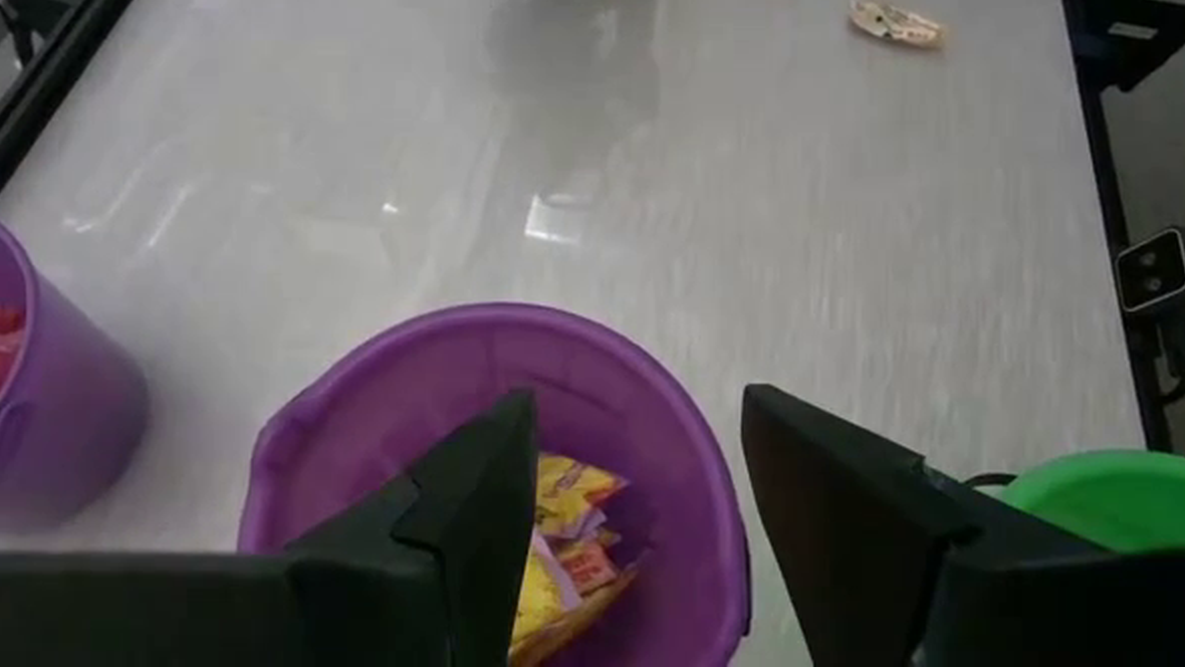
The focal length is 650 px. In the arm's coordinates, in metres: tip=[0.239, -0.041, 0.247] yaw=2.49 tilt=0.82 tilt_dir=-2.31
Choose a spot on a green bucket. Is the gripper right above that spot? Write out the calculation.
Green bucket: pixel (1123, 497)
Going straight down, the gripper lands at: (563, 553)
Offset right in the picture ≈ 0.210 m
Offset up in the picture ≈ 0.015 m
Picture right, in the arm's axes = (cos(yaw), sin(yaw)) = (cos(2.49), sin(2.49)) = (-0.795, 0.606)
Picture up, in the arm's axes = (-sin(yaw), cos(yaw)) = (-0.606, -0.795)
Move = offset right × picture right + offset up × picture up = 0.210 × (-0.795, 0.606) + 0.015 × (-0.606, -0.795) = (-0.176, 0.115) m
Goal = tip + move = (0.239, -0.041) + (-0.176, 0.115) = (0.063, 0.074) m
Distance to move = √((-0.176)² + 0.115²) = 0.210 m
Lined up (within 0.02 m)? 0.210 ≥ 0.02, so no
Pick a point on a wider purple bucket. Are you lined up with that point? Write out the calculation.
Wider purple bucket: pixel (426, 374)
Going straight down, the gripper lands at: (563, 553)
Offset right in the picture ≈ -0.057 m
Offset up in the picture ≈ 0.062 m
Picture right, in the arm's axes = (cos(yaw), sin(yaw)) = (cos(2.49), sin(2.49)) = (-0.795, 0.606)
Picture up, in the arm's axes = (-sin(yaw), cos(yaw)) = (-0.606, -0.795)
Move = offset right × picture right + offset up × picture up = -0.057 × (-0.795, 0.606) + 0.062 × (-0.606, -0.795) = (0.008, -0.084) m
Goal = tip + move = (0.239, -0.041) + (0.008, -0.084) = (0.247, -0.125) m
Distance to move = √(0.008² + (-0.084)²) = 0.084 m
Lined up (within 0.02 m)? 0.084 ≥ 0.02, so no
